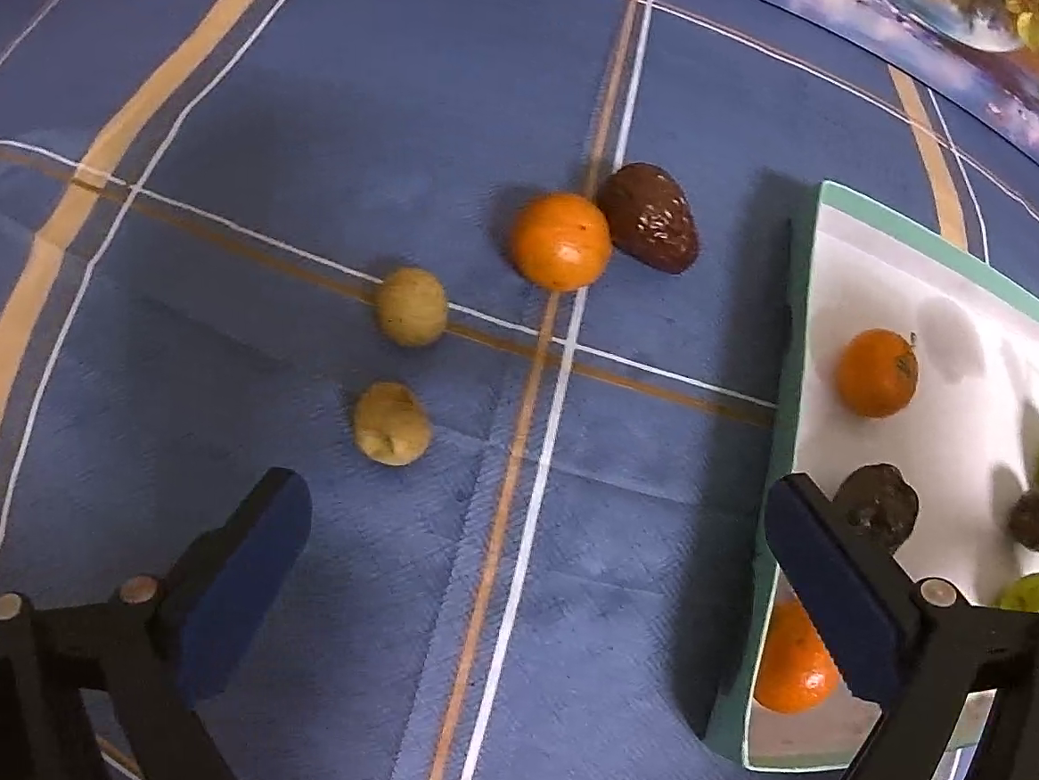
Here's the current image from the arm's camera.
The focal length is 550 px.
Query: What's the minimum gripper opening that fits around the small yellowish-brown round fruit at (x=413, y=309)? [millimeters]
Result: About 23 mm
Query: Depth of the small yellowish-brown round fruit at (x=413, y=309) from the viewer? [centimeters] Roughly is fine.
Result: About 17 cm
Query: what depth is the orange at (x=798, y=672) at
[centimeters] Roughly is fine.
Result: About 13 cm
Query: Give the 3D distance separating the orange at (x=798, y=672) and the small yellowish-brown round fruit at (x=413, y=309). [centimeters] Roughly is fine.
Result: About 17 cm
